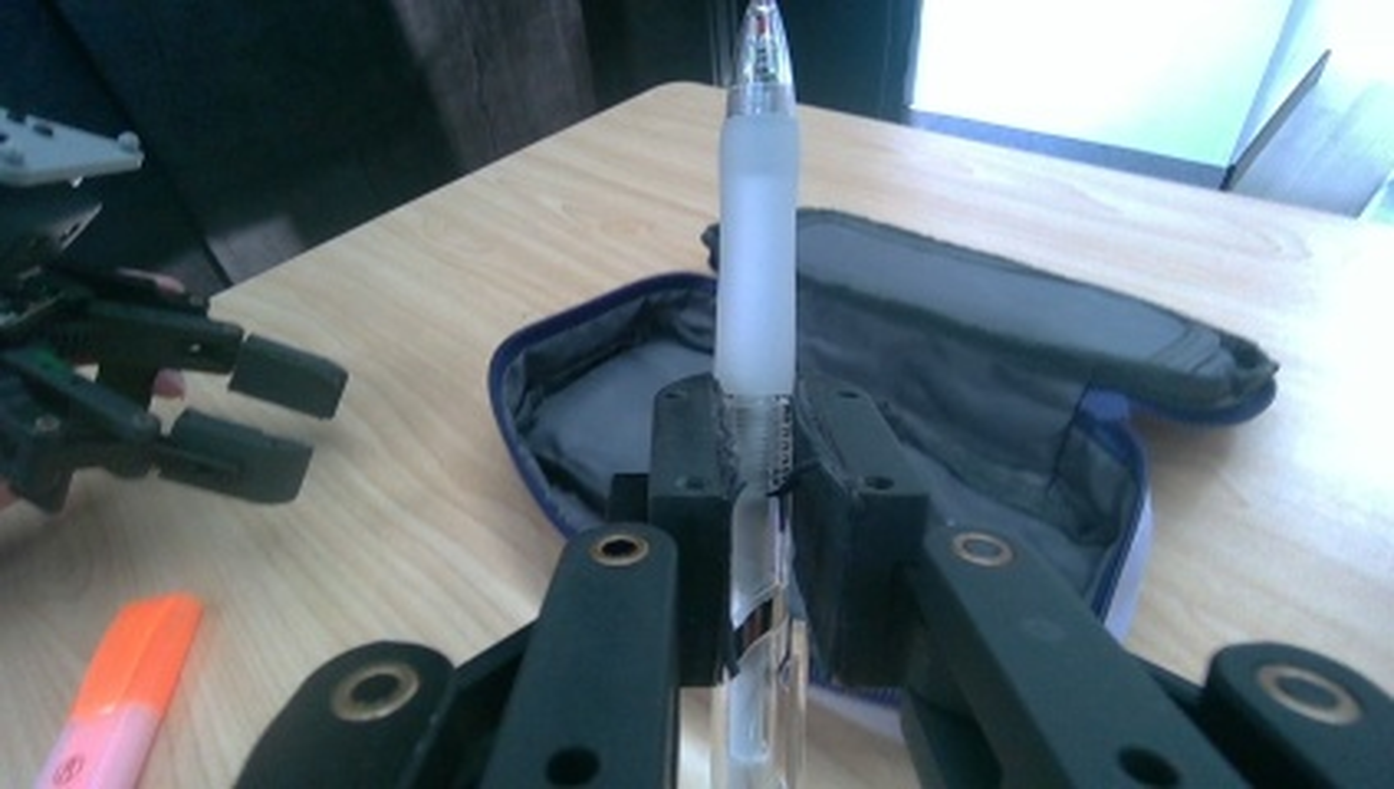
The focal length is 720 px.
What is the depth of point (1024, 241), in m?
0.36
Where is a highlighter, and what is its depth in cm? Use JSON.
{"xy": [116, 692], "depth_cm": 21.2}
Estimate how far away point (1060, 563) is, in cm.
21.4
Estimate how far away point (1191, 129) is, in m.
1.54
